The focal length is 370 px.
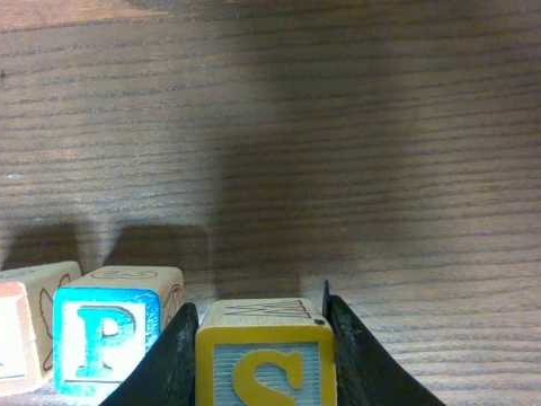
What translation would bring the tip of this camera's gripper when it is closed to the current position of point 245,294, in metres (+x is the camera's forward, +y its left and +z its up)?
(0.031, 0.004, 0.003)

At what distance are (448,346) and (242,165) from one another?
0.094m

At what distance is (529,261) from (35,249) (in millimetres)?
171

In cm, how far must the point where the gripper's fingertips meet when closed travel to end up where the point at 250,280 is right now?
3.2

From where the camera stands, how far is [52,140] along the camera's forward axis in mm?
124

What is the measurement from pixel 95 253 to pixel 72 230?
0.037ft

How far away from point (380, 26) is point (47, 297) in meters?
0.136

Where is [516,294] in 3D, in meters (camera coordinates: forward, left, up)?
(0.127, -0.084, -0.031)

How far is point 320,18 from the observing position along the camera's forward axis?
12.5 cm

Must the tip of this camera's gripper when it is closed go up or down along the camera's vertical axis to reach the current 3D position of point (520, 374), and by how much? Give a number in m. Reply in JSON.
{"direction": "down", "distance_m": 0.024}

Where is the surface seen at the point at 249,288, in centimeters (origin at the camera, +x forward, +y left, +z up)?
(12.6, 0.7, -2.9)

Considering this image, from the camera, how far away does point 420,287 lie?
0.127m

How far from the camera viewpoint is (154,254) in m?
0.125

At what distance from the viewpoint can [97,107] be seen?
124 mm

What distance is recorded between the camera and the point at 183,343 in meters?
0.071

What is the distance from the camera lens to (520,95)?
126mm

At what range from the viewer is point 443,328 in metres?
0.127

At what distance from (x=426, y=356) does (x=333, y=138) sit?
0.267 feet

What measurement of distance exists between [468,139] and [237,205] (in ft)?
0.268

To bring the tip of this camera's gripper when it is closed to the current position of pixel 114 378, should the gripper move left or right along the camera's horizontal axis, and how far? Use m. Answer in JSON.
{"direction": "left", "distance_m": 0.038}

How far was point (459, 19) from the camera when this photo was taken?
0.411 feet

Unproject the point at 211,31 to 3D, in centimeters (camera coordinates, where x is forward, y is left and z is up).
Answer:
(12.4, 2.0, 5.9)
